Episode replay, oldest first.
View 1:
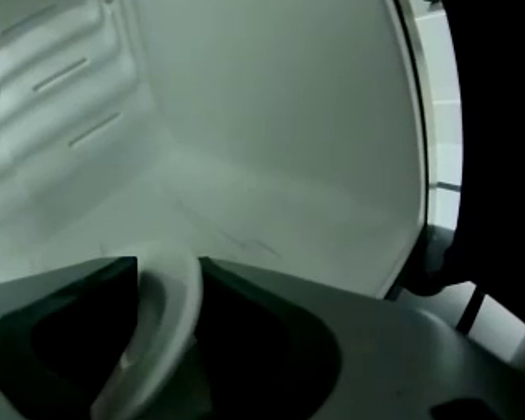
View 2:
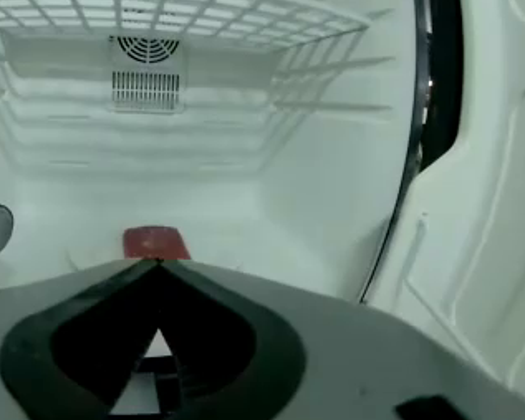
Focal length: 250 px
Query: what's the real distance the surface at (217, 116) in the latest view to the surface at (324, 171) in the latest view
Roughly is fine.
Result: 6 in
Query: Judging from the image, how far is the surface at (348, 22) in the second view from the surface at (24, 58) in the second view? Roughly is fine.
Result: The distance is about 14 in.
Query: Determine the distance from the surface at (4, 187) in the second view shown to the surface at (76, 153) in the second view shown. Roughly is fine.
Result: ~4 in
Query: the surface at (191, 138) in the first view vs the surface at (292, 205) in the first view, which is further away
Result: Looks like the surface at (191, 138) in the first view.
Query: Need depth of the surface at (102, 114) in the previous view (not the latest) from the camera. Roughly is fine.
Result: Looks like 7 in.
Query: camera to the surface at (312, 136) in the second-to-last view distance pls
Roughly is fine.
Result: Somewhere near 4 in.
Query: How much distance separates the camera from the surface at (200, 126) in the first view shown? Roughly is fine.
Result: Close to 7 in.
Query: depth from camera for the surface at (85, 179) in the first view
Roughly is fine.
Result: 7 in from the camera.
